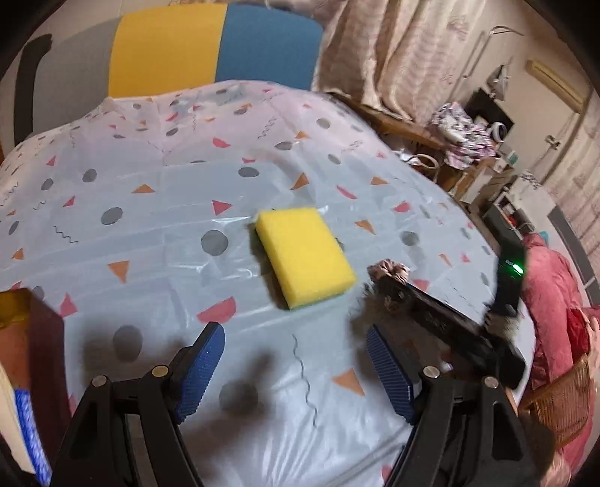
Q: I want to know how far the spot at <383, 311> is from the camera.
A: The spot at <383, 311> sits about 23.9 cm away.
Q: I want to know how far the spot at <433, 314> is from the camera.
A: The spot at <433, 314> sits about 15.0 cm away.
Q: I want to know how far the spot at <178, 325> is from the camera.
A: The spot at <178, 325> sits about 17.0 cm away.
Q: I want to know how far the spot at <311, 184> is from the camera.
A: The spot at <311, 184> sits about 31.7 cm away.
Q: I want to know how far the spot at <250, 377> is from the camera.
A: The spot at <250, 377> sits about 16.6 cm away.
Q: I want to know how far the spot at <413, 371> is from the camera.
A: The spot at <413, 371> sits about 7.2 cm away.
